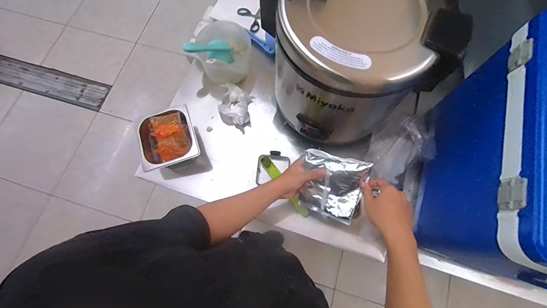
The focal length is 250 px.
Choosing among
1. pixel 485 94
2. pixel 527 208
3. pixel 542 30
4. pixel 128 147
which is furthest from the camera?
pixel 128 147

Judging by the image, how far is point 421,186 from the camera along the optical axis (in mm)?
744

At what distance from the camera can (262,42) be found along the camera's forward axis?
0.934 metres

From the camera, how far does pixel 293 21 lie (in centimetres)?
54.8

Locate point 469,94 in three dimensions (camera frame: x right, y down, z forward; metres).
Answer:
(0.540, -0.163, 0.689)

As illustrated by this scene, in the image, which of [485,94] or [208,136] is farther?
[208,136]

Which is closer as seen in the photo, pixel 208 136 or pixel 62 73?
pixel 208 136

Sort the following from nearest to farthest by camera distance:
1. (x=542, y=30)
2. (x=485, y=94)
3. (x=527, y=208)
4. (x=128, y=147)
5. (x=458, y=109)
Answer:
(x=527, y=208), (x=542, y=30), (x=485, y=94), (x=458, y=109), (x=128, y=147)

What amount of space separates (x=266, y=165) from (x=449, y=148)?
0.525m

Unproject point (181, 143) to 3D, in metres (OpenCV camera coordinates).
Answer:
(-0.284, -0.032, 0.772)

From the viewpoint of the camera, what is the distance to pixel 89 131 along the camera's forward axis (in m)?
1.892

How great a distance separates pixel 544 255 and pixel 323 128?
479 mm

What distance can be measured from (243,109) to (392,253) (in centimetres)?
59.0

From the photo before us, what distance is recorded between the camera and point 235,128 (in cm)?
85.1

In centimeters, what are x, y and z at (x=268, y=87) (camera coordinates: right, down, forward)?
(-1.7, -24.3, 91.2)

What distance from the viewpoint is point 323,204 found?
1.948 ft

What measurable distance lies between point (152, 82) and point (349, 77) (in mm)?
1790

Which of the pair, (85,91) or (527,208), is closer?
(527,208)

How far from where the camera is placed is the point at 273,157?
797 millimetres

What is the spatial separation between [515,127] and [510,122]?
0.046ft

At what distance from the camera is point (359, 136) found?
758mm

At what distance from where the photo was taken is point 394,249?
1.399ft

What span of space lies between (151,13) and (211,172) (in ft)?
6.825
